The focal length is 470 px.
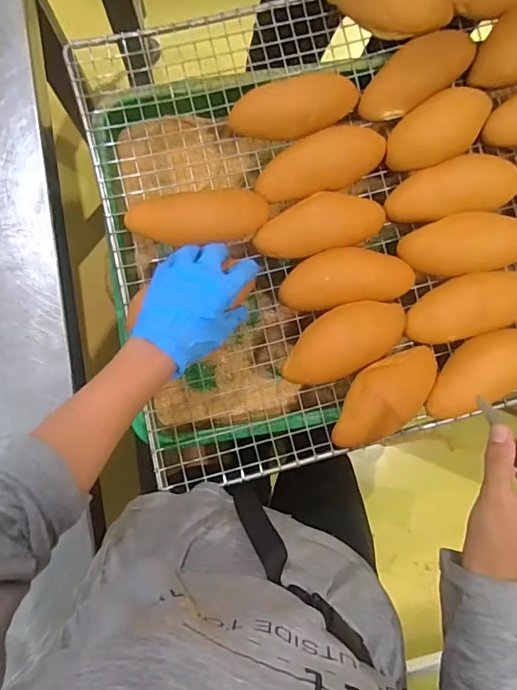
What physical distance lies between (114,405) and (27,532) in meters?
0.11

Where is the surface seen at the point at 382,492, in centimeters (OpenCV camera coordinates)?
(35.5, 42.3, 135.4)

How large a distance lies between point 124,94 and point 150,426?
1.246ft

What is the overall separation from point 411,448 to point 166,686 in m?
1.24

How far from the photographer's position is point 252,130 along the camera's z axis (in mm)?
546

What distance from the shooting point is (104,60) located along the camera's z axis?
53.3 centimetres

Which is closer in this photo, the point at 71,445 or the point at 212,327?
the point at 71,445

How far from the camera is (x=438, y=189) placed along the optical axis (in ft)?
1.69

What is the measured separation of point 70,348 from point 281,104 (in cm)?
35.9

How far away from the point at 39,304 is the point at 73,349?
5.9cm

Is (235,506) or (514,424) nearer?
(235,506)

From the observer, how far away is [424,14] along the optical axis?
1.794 feet

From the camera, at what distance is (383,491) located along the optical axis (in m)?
1.35

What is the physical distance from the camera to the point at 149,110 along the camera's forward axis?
547mm

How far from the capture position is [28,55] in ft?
1.72

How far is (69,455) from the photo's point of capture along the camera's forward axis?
0.35 metres

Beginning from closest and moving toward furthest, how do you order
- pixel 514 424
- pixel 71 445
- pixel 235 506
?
pixel 71 445 → pixel 235 506 → pixel 514 424

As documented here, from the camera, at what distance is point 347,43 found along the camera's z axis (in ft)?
1.87

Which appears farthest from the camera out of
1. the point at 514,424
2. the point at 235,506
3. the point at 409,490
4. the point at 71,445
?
the point at 514,424

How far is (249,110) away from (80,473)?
427 millimetres

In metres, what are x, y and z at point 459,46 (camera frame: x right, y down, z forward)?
(0.223, -0.332, 0.522)

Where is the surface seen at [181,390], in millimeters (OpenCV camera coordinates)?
(-96, 57, 584)

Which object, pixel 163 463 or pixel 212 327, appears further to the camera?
pixel 163 463
